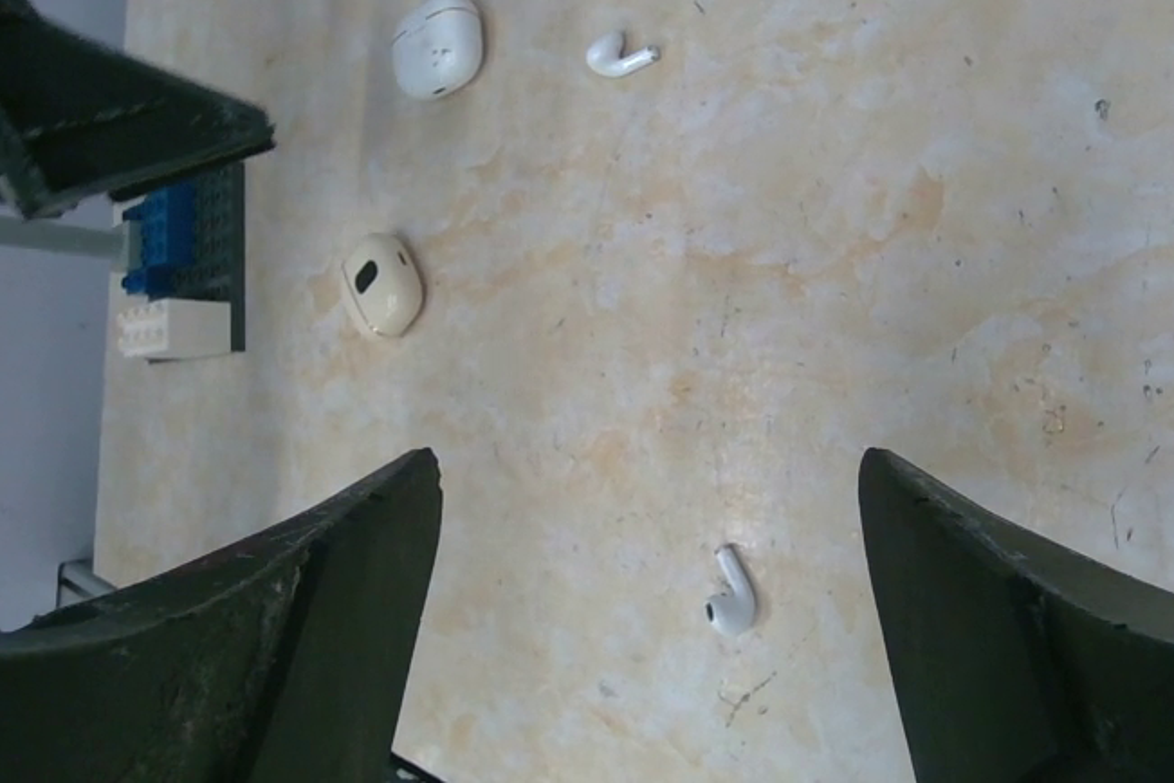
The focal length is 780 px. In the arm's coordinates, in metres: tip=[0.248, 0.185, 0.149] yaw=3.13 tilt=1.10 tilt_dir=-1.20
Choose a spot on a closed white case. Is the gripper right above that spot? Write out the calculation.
Closed white case: at (437, 47)
Going straight down, the gripper lands at: (899, 452)
Gap right in the picture ≈ -0.206 m
Gap up in the picture ≈ 0.190 m
Picture right, in the arm's axes = (cos(yaw), sin(yaw)) = (cos(3.13), sin(3.13)) = (-1.000, 0.012)
Picture up, in the arm's axes = (-sin(yaw), cos(yaw)) = (-0.012, -1.000)
Move = gap right · picture right + gap up · picture up = -0.206 · (-1.000, 0.012) + 0.190 · (-0.012, -1.000) = (0.204, -0.192) m
Goal = tip + move = (0.248, 0.185) + (0.204, -0.192) = (0.452, -0.007) m
Distance to move = √(0.204² + (-0.192)²) = 0.280 m
Lined up (within 0.02 m)? 0.280 ≥ 0.02, so no
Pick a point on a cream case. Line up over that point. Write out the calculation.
Cream case: at (381, 284)
Going straight down, the gripper lands at: (899, 452)
Gap right in the picture ≈ -0.251 m
Gap up in the picture ≈ 0.081 m
Picture right, in the arm's axes = (cos(yaw), sin(yaw)) = (cos(3.13), sin(3.13)) = (-1.000, 0.012)
Picture up, in the arm's axes = (-sin(yaw), cos(yaw)) = (-0.012, -1.000)
Move = gap right · picture right + gap up · picture up = -0.251 · (-1.000, 0.012) + 0.081 · (-0.012, -1.000) = (0.250, -0.084) m
Goal = tip + move = (0.248, 0.185) + (0.250, -0.084) = (0.498, 0.101) m
Distance to move = √(0.250² + (-0.084)²) = 0.264 m
Lined up to begin with (within 0.02 m)? 0.264 ≥ 0.02, so no
